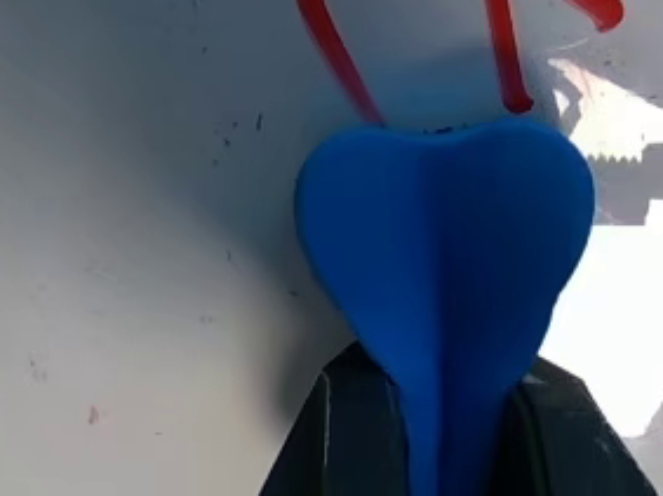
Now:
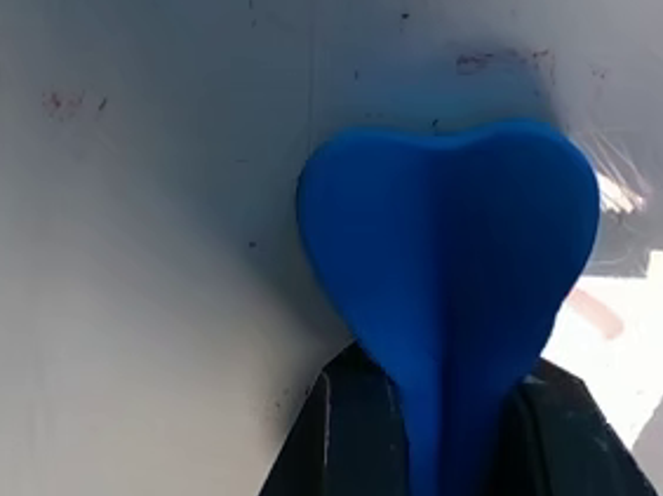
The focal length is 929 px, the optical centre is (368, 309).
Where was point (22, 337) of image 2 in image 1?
out of view
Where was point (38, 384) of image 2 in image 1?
out of view
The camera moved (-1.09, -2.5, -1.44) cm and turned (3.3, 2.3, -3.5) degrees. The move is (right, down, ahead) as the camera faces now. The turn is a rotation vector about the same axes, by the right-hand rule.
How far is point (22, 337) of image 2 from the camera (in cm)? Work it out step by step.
Same point in image 1: out of view, so can't triangulate
Depth ≈ 13.6 cm
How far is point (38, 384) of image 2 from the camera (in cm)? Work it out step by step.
Same point in image 1: out of view, so can't triangulate
Depth ≈ 14.0 cm
